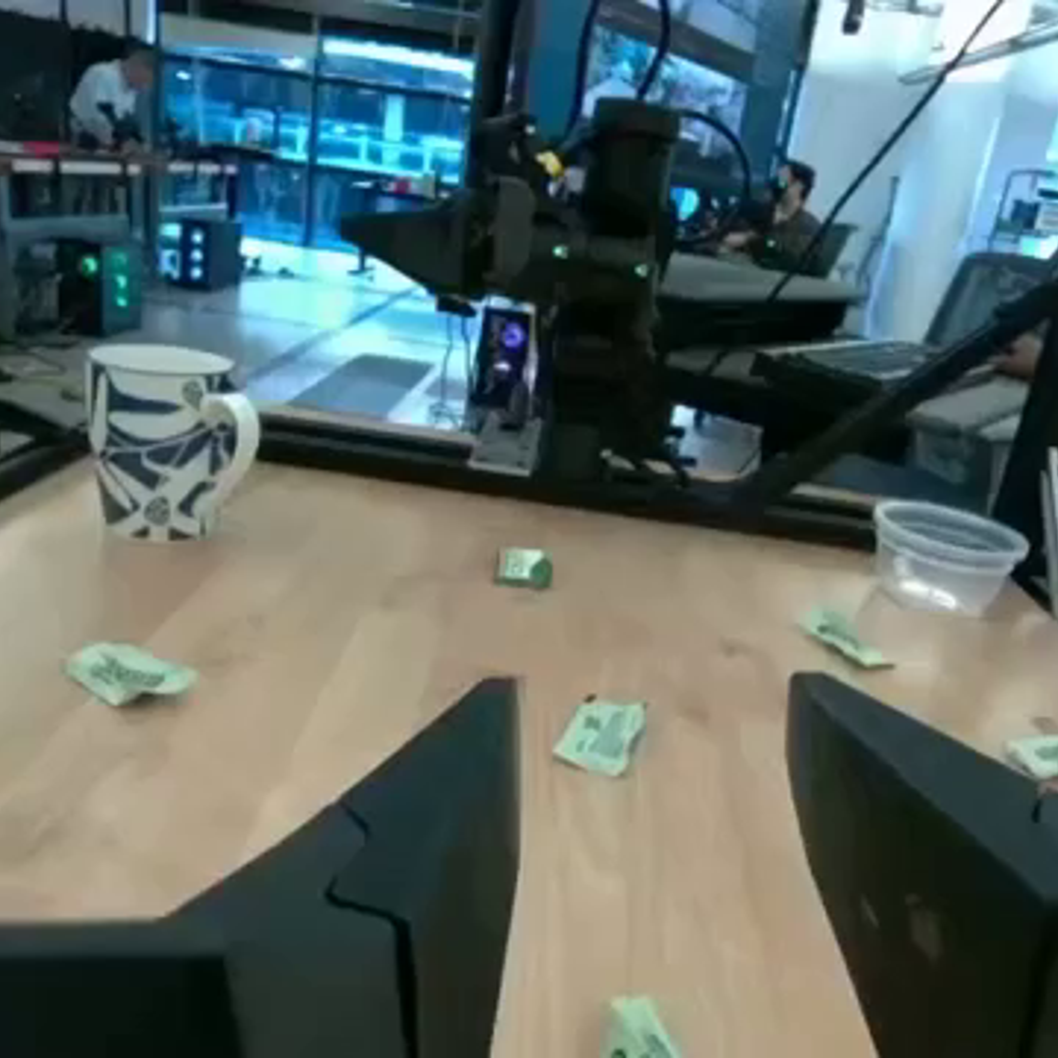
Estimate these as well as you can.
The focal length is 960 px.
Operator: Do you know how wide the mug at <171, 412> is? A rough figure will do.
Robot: 93 mm or so.
